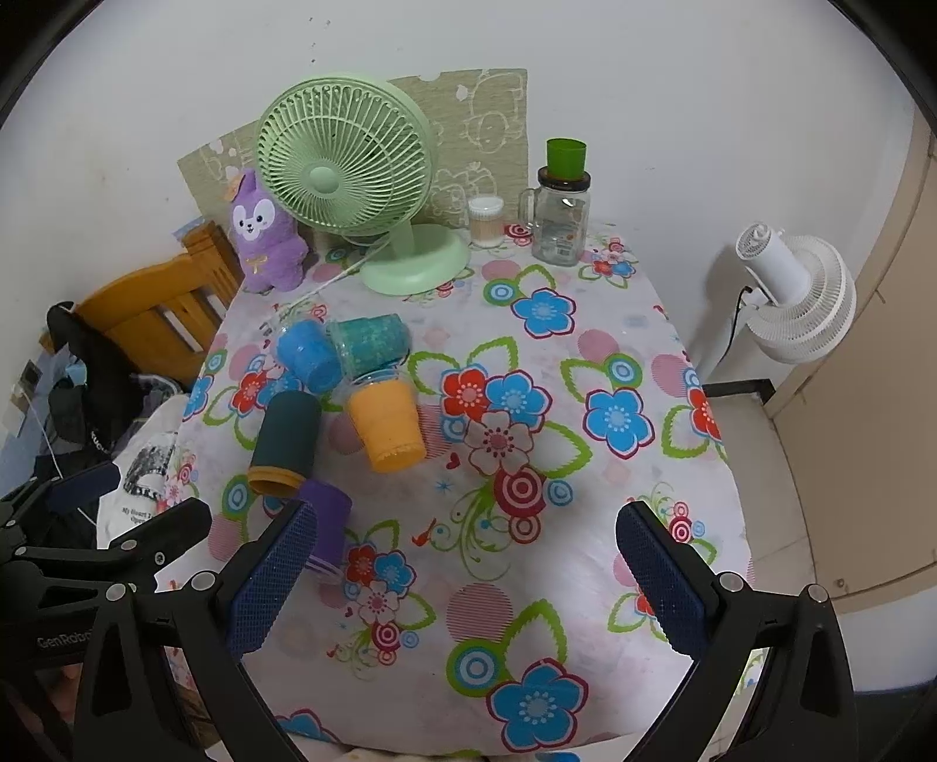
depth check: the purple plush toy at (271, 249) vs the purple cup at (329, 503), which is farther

The purple plush toy.

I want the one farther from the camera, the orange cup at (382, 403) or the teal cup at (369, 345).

The teal cup.

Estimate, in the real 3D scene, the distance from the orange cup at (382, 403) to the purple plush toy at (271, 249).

0.375 m.

